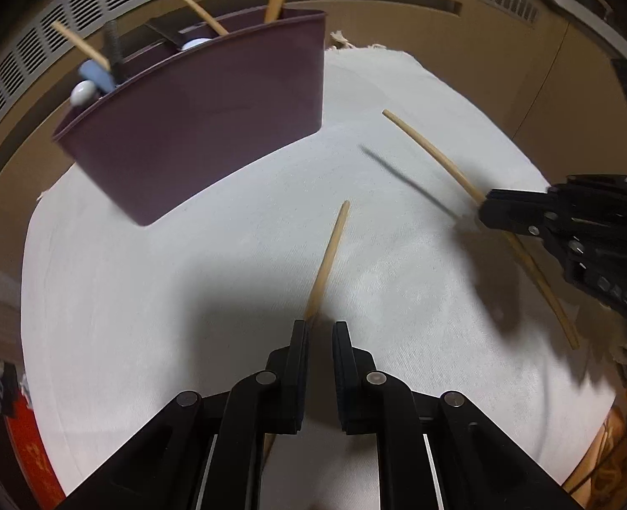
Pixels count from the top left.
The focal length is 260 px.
- Give me the difference in range between the spot at (400,75) and the white cloth at (150,291), the first being farther. [cm] Round it. Number only.
= 11
- Give me the difference in range between the spot at (452,81) and the spot at (497,232), the first being farther. [cm] Round it. Number only.
= 23
- Give me the difference in range between the spot at (482,248) and the spot at (246,387), the first being farther. [cm] Round it. Number only.
= 8
- Length of the straight line joining the spot at (246,387) and the white cloth at (150,291) (cm)? Round it. Number only.
= 12
- Give the depth of the spot at (278,292) relative to the camera. [cm] Round it. Number only.
= 14
- the depth at the spot at (217,236) (cm)? Round it. Number only.
= 16
- Give the 3D distance separating the spot at (217,236) and the spot at (452,81). [cm] Round it. Number only.
= 55
- Measure the straight-line distance from the spot at (497,232) to the spot at (400,75). [cm] Round it. Number only.
= 23
